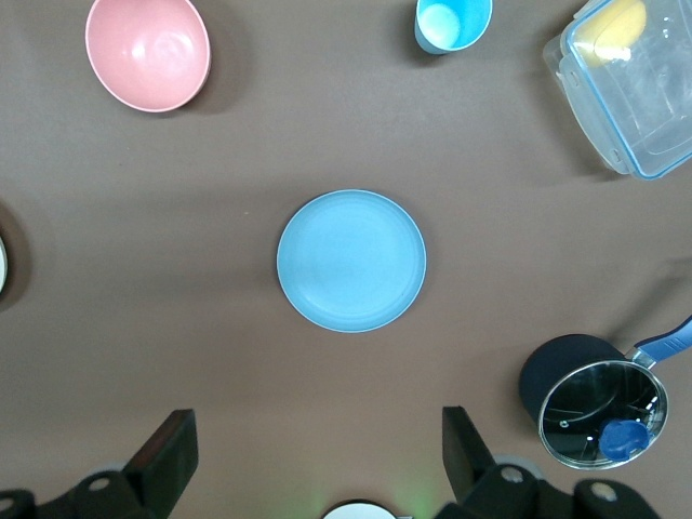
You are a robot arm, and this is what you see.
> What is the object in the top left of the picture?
a pink bowl
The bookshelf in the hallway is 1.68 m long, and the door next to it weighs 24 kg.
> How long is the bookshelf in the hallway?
1.68 m
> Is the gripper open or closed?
open
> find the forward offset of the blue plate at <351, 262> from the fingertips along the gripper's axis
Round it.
About 17 inches.
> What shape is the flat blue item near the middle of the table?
round
